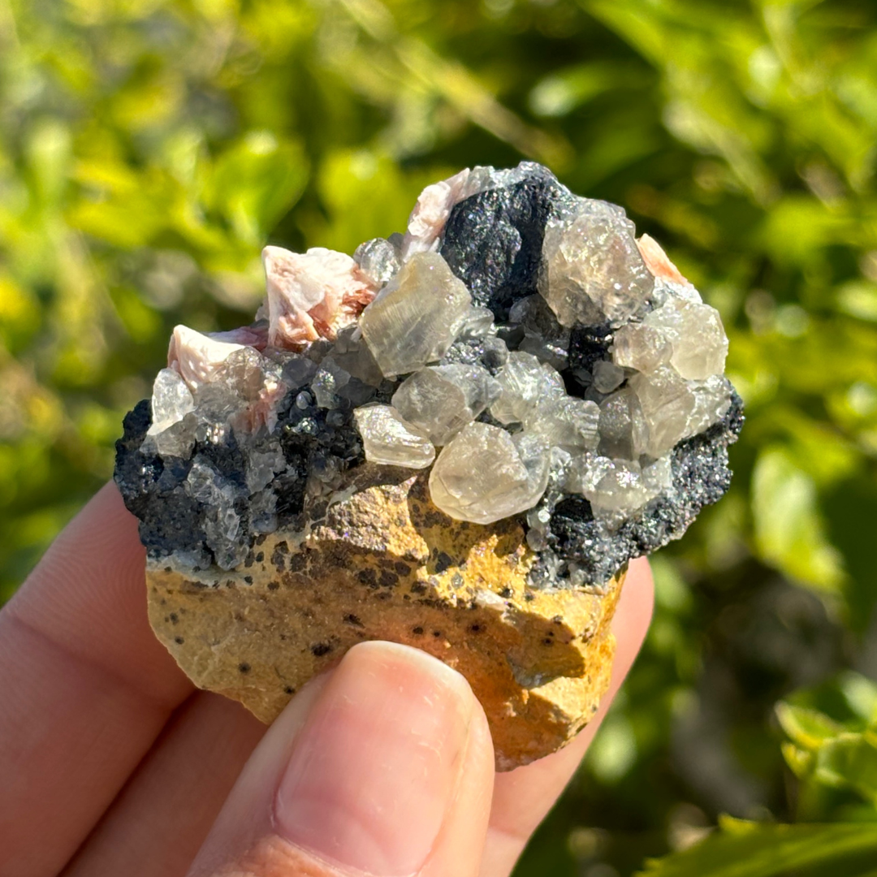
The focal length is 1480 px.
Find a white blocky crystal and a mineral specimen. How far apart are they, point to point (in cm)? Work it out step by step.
White blocky crystal: at (593, 265), depth: about 12.0 cm
Mineral specimen: at (436, 451), depth: about 12.2 cm
Gap across the image: about 2.0 cm
Depth gap = 12.2 - 12.0 = 0.2 cm
Total distance = sqrt(gap across the image^2 + depth gap^2) = sqrt(2.0^2 + 0.2^2) = 2.0 cm
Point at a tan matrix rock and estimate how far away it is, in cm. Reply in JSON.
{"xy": [403, 604], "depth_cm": 12.1}
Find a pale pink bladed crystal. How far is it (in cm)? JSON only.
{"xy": [313, 295], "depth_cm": 12.4}
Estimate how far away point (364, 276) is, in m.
0.127
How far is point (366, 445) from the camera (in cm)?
11.7
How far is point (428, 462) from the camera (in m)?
0.120
